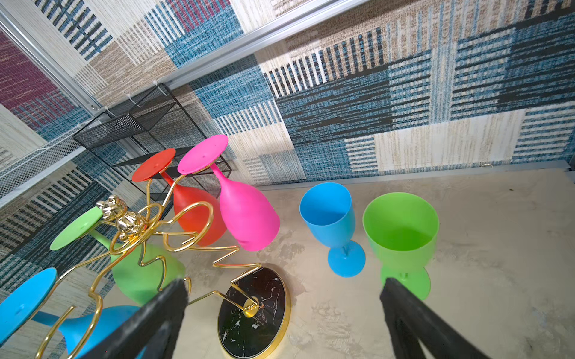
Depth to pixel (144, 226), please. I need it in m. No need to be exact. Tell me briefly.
Measured from the camera, pixel (144, 226) is 0.24 metres away.
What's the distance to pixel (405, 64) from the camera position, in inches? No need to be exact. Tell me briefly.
Pixel (405, 64) is at a depth of 15 inches.
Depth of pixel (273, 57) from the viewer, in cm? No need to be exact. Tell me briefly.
Looking through the camera, pixel (273, 57) is about 43 centimetres away.
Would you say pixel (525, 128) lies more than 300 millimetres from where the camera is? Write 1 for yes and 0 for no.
1
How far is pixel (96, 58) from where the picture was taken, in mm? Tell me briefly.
Along the camera's viewing axis, pixel (96, 58) is 558 millimetres out.
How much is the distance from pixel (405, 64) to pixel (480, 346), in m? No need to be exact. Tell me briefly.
Measured in 3D, the distance from pixel (405, 64) to pixel (480, 346) is 0.42 metres.
